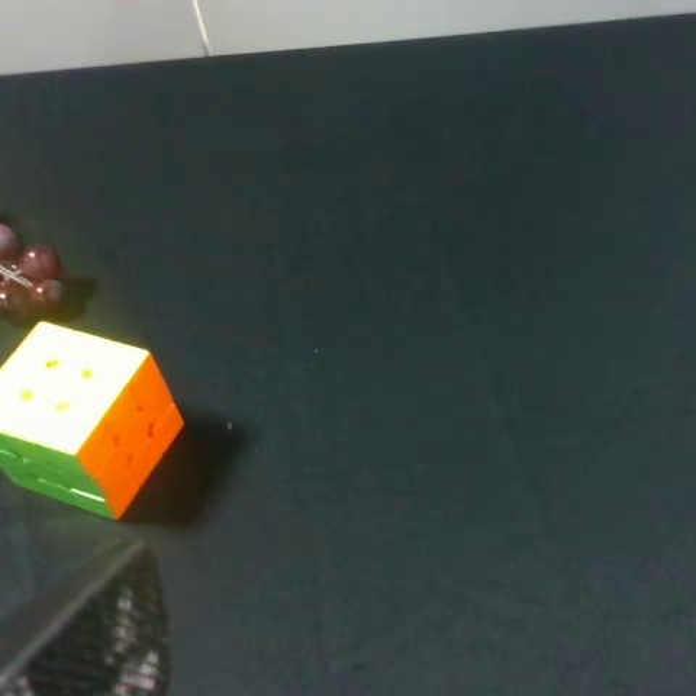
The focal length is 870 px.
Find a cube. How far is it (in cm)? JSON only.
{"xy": [89, 412], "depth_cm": 36.9}
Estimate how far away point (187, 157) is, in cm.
56.2
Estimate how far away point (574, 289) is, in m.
0.490
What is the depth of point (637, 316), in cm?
47.7
